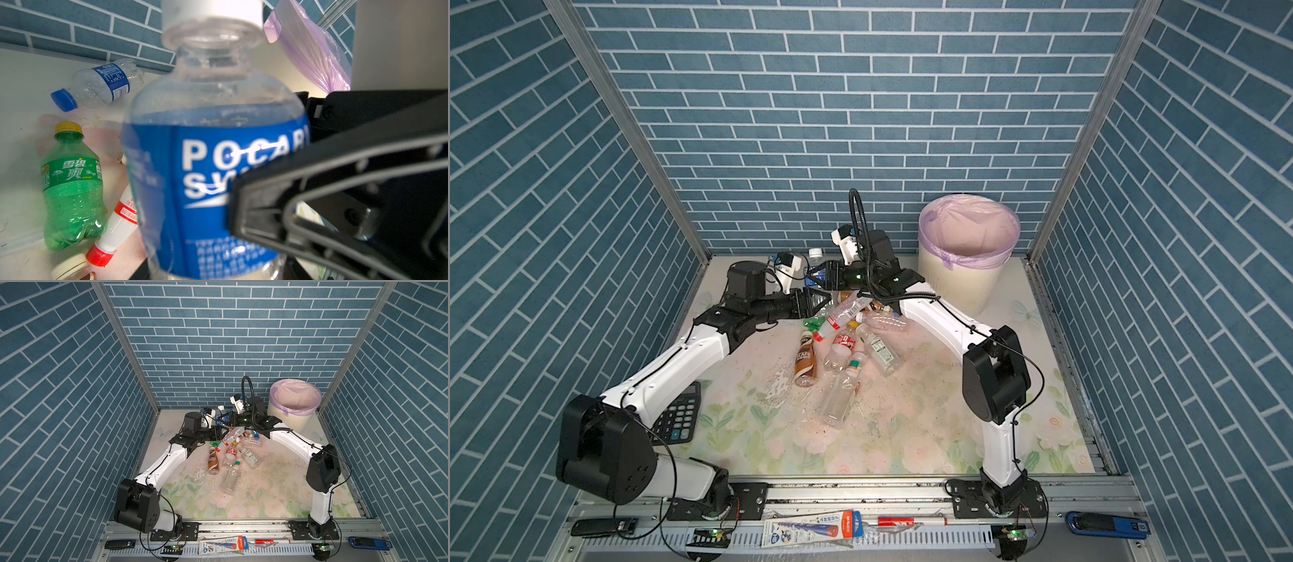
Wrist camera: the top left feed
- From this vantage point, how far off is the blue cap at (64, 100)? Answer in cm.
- Approximately 25.1 centimetres.
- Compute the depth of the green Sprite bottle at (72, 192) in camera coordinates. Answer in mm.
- Approximately 194 millimetres.
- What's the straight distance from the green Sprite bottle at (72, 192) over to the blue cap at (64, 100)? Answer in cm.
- Approximately 15.1 centimetres.
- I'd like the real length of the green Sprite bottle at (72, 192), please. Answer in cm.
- Approximately 16.0 centimetres.
